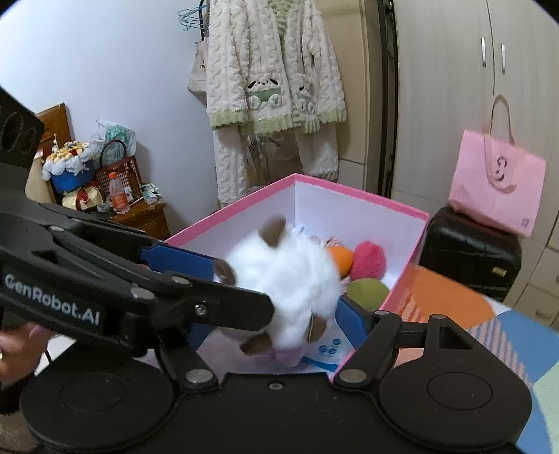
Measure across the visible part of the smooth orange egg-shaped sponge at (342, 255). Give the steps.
Real span ~ 3.3 cm
Opposite edges: (337, 245), (349, 270)
Span in pixels = sqrt((349 - 337)**2 + (270 - 245)**2) = 28 px
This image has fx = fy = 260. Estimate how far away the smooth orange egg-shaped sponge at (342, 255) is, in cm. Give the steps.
Depth = focal length * real span / span in pixels = 260 * 3.3 / 28 = 30.6 cm
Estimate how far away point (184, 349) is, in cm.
7.0
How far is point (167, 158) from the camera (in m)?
1.260
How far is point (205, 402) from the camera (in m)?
0.047
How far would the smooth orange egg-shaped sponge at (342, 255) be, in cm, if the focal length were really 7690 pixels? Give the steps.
Depth = focal length * real span / span in pixels = 7690 * 3.3 / 28 = 906.3 cm
